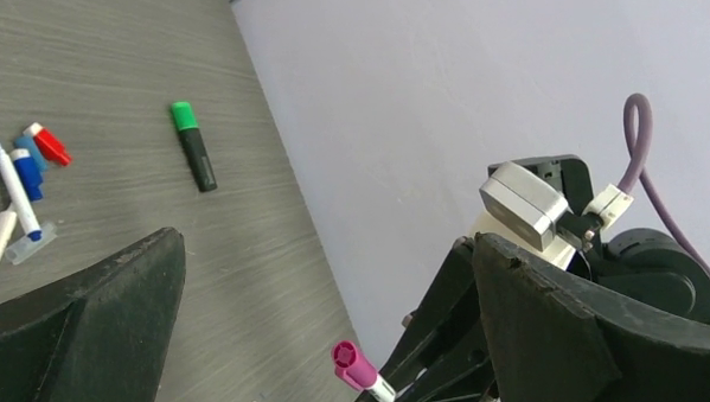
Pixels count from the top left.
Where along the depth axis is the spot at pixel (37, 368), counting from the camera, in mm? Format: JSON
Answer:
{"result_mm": 75}
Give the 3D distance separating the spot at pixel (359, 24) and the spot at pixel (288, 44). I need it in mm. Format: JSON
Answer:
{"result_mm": 121}
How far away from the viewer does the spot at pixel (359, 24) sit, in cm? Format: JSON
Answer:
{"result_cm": 76.4}
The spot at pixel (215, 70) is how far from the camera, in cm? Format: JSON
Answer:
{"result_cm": 69.0}
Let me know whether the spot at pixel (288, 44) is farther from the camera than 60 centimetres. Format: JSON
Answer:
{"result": true}
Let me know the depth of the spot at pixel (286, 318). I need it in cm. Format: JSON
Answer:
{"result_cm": 62.8}
